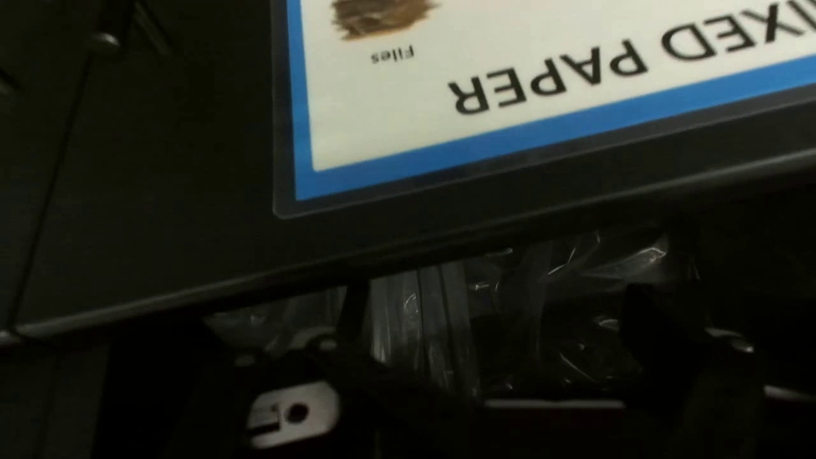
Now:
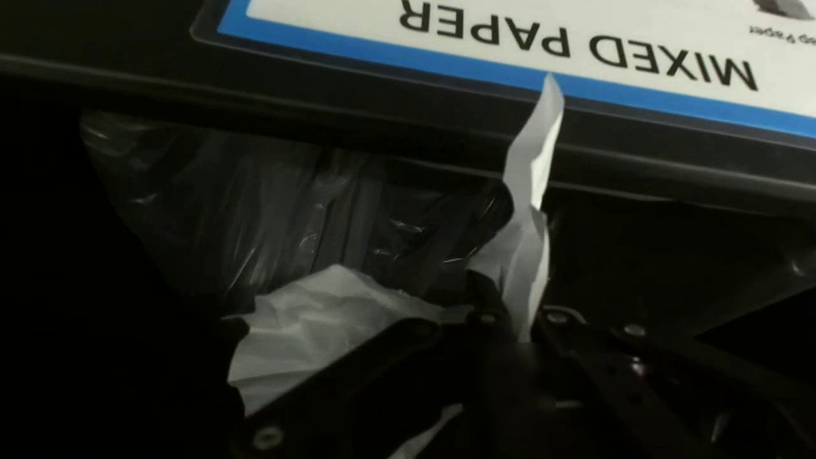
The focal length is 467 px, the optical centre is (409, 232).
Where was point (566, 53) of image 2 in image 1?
[642, 68]
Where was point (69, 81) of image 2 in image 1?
[188, 304]
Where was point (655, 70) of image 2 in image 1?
[750, 43]
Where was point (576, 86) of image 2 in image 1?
[670, 102]
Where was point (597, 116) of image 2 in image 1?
[712, 127]
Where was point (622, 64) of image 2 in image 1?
[709, 52]
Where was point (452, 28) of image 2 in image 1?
[512, 93]
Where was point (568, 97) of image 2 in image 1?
[669, 117]
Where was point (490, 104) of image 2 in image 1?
[589, 163]
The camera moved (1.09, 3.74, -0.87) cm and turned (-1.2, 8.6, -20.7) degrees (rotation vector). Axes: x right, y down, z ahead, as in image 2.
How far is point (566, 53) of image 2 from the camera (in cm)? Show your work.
Match in image 1: (642, 68)
Lens distortion: small
Corrected for the turn = (642, 68) rotated by (1.2, -8.6, 20.7) degrees = (603, 144)
Parallax in y = 144 - 53 = 91 px
Pixels from centre = 144 - 232 = -88 px
Depth = (focal length × move down - pixels from centre × move ahead) / parallax = (467 × 3.74 - (-88) × (-0.87)) / 91 = (1746.58 - 76.56) / 91 = 1670.02 / 91 = 18.4 cm
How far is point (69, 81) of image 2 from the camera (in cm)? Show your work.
Match in image 1: (188, 304)
Lens distortion: small
Corrected for the turn = (188, 304) rotated by (1.2, -8.6, 20.7) degrees = (86, 197)
Parallax in y = 197 - 81 = 116 px
Pixels from centre = 197 - 232 = -35 px
Depth = (focal length × move down - pixels from centre × move ahead) / parallax = (467 × 3.74 - (-35) × (-0.87)) / 116 = (1746.58 - 30.45) / 116 = 1716.13 / 116 = 14.8 cm
